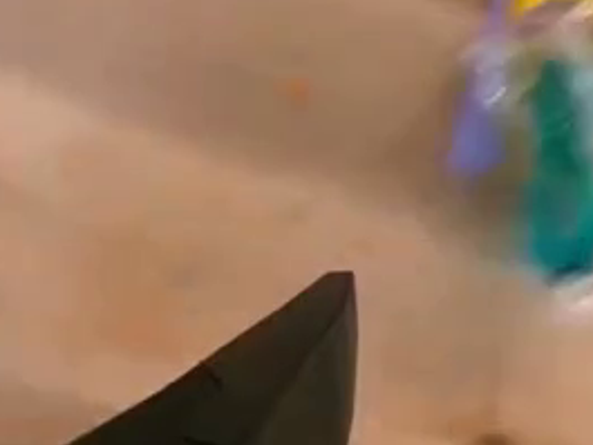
the point at (339, 410) distance from the teal-wrapped sweet near (562, 200) - 7.1 cm.
the point at (139, 79) camera depth - 14.3 cm.
d(the point at (473, 112), the point at (139, 79)) - 6.5 cm.
Distance (the point at (63, 81), the point at (540, 164)) - 9.3 cm.
camera depth of the teal-wrapped sweet near (562, 200) - 13.9 cm.
the point at (540, 164) or the point at (339, 410) nearer camera - The point at (339, 410).
the point at (352, 148) to the point at (388, 264) straight line - 2.6 cm.
